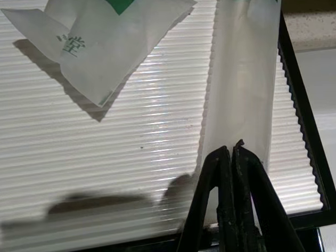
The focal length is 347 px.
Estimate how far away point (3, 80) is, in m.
0.17
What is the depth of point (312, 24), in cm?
30.6
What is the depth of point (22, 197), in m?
0.16
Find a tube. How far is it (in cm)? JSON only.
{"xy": [242, 87], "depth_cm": 16.9}
